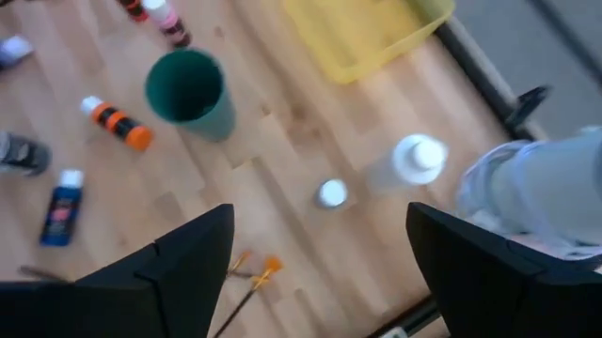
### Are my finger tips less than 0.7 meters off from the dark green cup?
Yes

